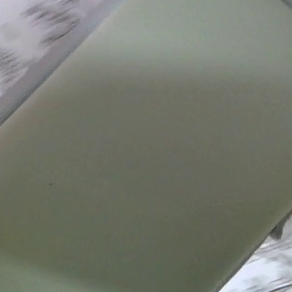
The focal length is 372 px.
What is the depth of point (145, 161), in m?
0.098
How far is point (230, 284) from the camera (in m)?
0.134
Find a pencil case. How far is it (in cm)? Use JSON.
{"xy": [150, 141], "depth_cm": 9.9}
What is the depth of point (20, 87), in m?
0.132
